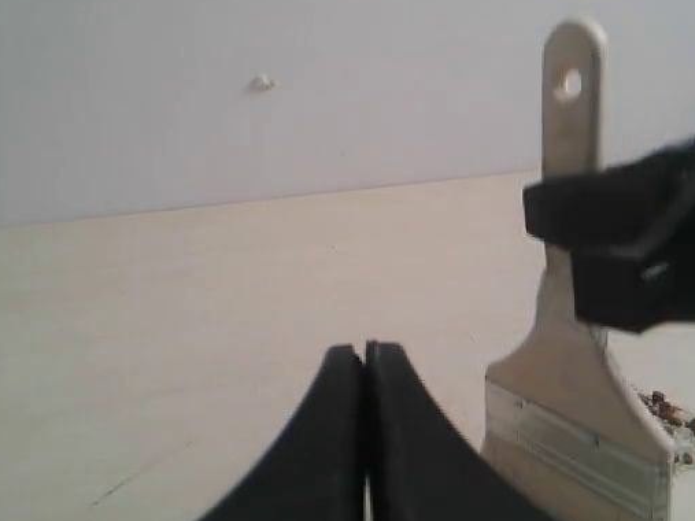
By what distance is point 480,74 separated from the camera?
0.71 meters

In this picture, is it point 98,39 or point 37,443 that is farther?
point 98,39

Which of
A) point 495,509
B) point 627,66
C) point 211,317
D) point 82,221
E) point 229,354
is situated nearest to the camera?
point 495,509

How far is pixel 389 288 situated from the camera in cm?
55.4

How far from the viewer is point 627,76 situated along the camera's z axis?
0.77 metres

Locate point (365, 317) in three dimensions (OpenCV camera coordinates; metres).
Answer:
(0.014, 0.043, 0.518)

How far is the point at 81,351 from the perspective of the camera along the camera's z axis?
1.570 ft

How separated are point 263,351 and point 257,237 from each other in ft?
0.57

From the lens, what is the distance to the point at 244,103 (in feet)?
2.12

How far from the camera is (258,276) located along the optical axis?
1.863 ft

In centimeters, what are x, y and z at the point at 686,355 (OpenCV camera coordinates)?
(23.9, 6.7, 48.3)

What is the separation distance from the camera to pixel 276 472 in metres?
0.08

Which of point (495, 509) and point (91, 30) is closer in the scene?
point (495, 509)

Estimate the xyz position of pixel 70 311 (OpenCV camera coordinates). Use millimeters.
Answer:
(-209, 38, 520)

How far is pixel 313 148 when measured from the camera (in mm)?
693

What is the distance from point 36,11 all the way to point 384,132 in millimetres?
341

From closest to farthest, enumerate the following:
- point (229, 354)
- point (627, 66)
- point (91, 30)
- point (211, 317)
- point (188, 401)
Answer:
point (188, 401), point (229, 354), point (211, 317), point (91, 30), point (627, 66)

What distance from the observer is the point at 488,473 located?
0.257 ft

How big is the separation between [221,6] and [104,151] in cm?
17.3

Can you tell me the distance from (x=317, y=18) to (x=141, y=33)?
0.16 meters

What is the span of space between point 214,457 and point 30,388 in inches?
5.46

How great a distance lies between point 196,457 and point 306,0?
0.41 meters

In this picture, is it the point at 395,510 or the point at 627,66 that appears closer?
the point at 395,510
